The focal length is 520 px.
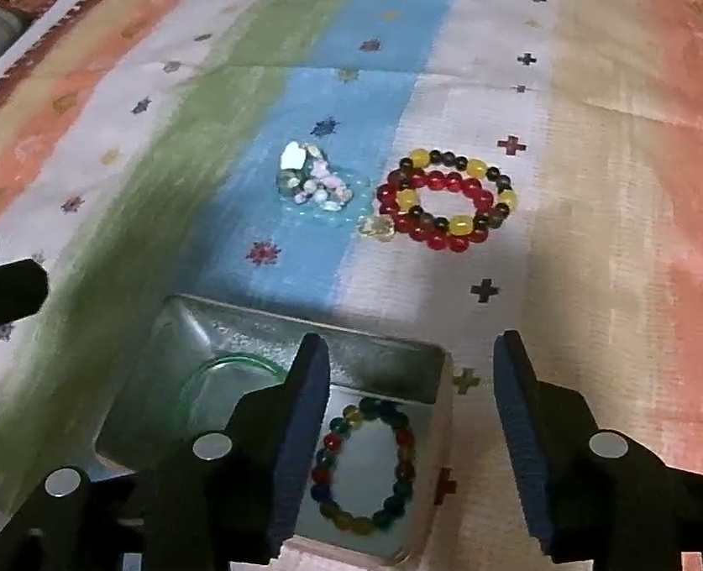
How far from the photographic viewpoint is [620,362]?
252mm

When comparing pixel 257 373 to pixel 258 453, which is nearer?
pixel 258 453

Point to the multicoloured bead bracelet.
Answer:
(367,468)

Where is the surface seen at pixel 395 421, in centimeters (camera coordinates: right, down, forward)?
(2.1, 6.9, 25.6)

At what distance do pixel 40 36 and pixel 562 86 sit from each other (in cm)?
70.3

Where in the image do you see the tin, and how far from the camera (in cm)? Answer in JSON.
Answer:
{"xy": [186, 325], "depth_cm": 25.6}

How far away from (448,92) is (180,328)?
265mm

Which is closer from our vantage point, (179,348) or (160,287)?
(179,348)

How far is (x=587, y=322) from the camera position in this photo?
26.8 cm

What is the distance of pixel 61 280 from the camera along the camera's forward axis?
0.341 meters

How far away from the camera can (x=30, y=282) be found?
0.481 feet

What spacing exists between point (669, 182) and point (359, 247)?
21.7 cm

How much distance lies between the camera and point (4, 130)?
18.74 inches

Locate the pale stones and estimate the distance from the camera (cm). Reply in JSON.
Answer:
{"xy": [317, 186], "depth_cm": 34.4}

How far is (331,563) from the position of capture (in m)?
0.221

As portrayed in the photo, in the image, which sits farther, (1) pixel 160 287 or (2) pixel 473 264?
(1) pixel 160 287

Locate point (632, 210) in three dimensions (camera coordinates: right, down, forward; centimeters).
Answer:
(18.0, -4.6, 29.6)

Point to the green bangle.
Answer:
(228, 375)

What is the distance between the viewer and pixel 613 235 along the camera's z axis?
29.0cm

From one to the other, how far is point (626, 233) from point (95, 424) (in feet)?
1.139

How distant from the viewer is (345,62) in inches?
16.57

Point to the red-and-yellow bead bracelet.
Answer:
[447,199]
